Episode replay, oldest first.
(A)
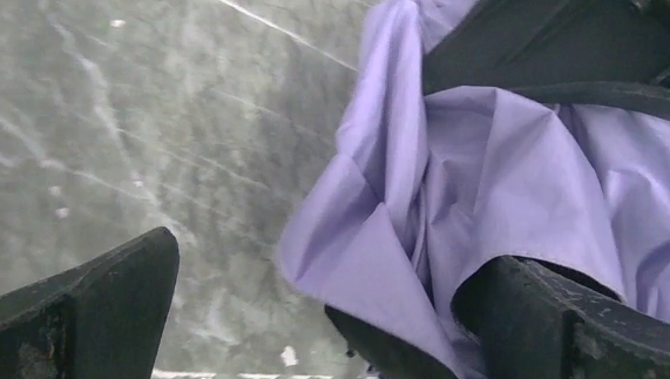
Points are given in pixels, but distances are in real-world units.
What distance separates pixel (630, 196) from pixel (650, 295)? 2.9 cm
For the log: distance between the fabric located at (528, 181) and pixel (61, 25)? 22.4 cm
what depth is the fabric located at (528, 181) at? 13.7 cm
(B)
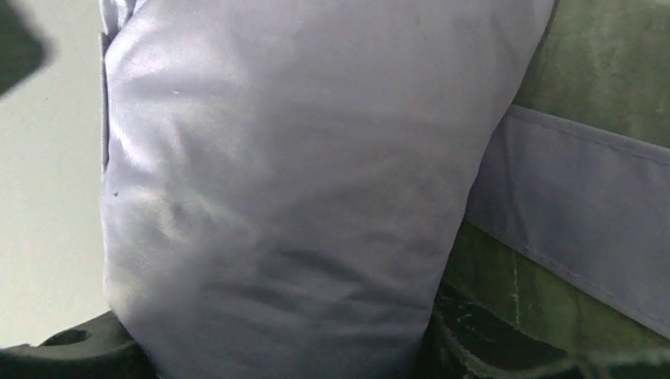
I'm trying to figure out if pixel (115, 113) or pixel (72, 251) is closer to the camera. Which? Pixel (115, 113)
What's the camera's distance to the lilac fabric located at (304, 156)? 7.2 cm
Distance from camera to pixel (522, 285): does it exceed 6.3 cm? Yes
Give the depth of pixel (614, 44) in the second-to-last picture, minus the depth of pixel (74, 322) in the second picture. -42.8 cm
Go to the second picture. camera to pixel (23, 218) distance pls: 52.8 cm
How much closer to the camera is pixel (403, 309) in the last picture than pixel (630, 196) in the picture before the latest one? 6.9 cm
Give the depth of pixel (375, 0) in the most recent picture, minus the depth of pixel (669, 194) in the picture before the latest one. -7.4 cm
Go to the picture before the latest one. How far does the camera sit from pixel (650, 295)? 14.0 cm
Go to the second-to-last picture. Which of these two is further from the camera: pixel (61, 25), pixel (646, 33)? Pixel (61, 25)
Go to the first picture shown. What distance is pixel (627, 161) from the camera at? 15.2 cm
